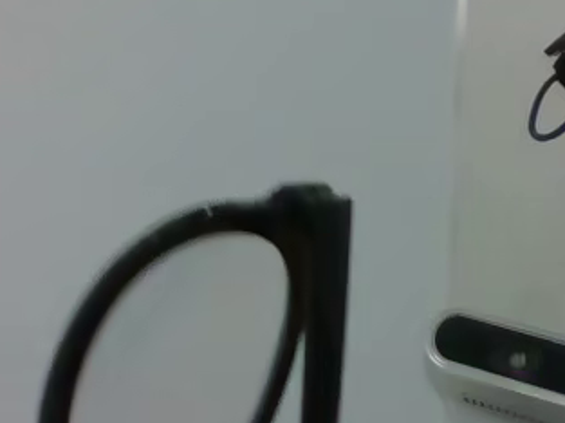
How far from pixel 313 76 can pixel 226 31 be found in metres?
0.075

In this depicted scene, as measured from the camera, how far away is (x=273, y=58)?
2.655 feet

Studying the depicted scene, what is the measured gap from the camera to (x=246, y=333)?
0.773 meters

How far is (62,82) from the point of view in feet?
2.746

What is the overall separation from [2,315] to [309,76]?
287mm

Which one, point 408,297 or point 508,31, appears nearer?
point 408,297

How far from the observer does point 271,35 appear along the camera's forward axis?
0.812 meters

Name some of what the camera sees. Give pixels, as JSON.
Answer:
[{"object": "black glasses", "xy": [177, 364]}]

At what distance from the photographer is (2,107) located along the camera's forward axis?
84.3 cm

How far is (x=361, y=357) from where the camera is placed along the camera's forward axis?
2.510ft

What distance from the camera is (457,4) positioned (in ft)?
2.602

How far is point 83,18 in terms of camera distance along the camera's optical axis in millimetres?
842

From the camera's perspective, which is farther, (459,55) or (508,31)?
(508,31)

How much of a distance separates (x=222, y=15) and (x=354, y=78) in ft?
0.364

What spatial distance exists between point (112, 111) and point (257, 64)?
114 mm

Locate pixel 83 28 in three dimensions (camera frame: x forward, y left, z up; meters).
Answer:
(0.841, 0.149, 0.138)

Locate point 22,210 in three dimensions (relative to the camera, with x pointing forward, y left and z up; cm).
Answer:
(82.7, 19.4, 0.0)
